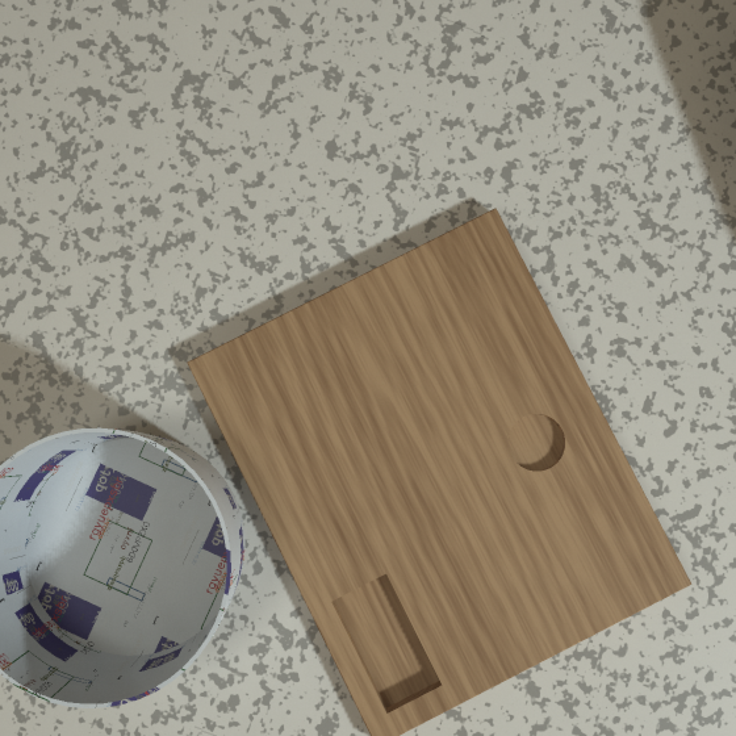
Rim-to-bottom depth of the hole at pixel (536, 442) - 5 mm
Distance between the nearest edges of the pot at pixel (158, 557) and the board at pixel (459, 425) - 8 mm
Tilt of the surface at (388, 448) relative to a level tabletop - 0 degrees
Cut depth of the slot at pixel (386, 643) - 8 mm
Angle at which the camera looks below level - 86 degrees
